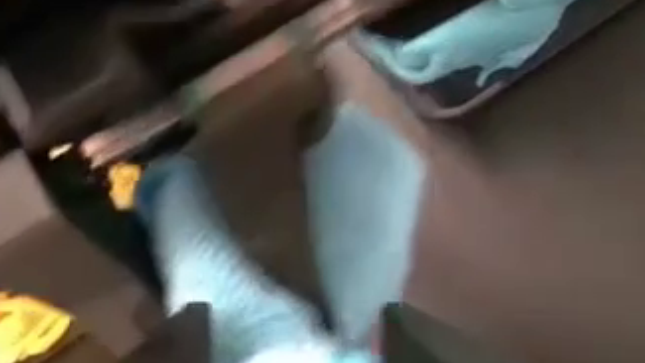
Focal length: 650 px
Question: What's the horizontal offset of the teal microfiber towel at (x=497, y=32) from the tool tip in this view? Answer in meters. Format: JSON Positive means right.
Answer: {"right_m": 0.106}

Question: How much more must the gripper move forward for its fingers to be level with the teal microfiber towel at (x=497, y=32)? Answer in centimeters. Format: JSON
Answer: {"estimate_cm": 22.1}

